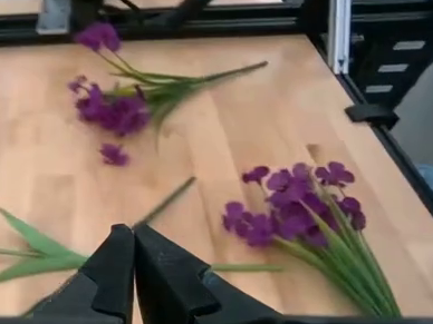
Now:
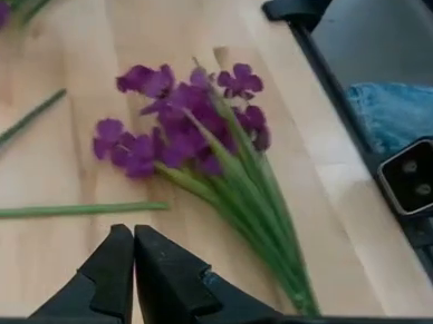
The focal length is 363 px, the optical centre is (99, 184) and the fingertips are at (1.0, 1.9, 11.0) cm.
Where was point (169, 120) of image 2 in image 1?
[283, 205]
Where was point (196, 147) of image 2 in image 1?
[307, 226]
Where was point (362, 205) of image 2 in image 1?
out of view
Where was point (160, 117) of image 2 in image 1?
[276, 202]
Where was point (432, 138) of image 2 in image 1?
out of view
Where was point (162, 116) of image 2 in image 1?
[278, 201]
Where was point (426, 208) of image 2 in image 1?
out of view
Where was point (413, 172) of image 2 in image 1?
out of view
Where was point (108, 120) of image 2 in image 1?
[234, 203]
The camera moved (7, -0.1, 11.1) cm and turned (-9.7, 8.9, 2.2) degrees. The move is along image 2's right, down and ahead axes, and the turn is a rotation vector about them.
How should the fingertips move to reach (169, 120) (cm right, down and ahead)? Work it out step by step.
In image 1: (283, 205)
Lens distortion: small
With the camera's turn undone = (283, 205) rotated by (9.7, -8.9, -2.2) degrees = (217, 138)
Disparity in x = 217 - 169 = 48 px
Pixels from centre = 217 - 99 = 118 px
Depth = (focal length × move right - pixels from centre × move ahead) / disparity = (363 × 7 - 118 × 11.1) / 48 = (2541 - 1309.8) / 48 = 1231.2 / 48 = 25.7 cm
Right of the camera = (x - centre x) × depth / focal length = (169 - 99) × 25.7 / 363 = 5.0 cm
Down from the camera = (y - centre y) × depth / focal length = (120 - 184) × 25.7 / 363 = -4.5 cm
From the fingertips = (right, down, depth) - fingertips = (5.0, -4.5, 25.7) - (1.0, 1.9, 11.0) = (4.0, -6.4, 14.7) cm
If I closed now, would that point be between the fingertips? no
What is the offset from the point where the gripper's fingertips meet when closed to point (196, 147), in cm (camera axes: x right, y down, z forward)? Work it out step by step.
In image 1: (307, 226)
Lens distortion: small
With the camera's turn undone = (307, 226) rotated by (9.7, -8.9, -2.2) degrees = (237, 157)
Disparity in x = 237 - 196 = 41 px
Pixels from centre = 237 - 99 = 138 px
Depth = (focal length × move right - pixels from centre × move ahead) / disparity = (363 × 7 - 138 × 11.1) / 41 = (2541 - 1531.8) / 41 = 1009.2 / 41 = 24.6 cm
Right of the camera = (x - centre x) × depth / focal length = (196 - 99) × 24.6 / 363 = 6.6 cm
Down from the camera = (y - centre y) × depth / focal length = (147 - 184) × 24.6 / 363 = -2.5 cm
From the fingertips = (right, down, depth) - fingertips = (6.6, -2.5, 24.6) - (1.0, 1.9, 11.0) = (5.6, -4.4, 13.6) cm
If I closed now, would that point be between the fingertips? no
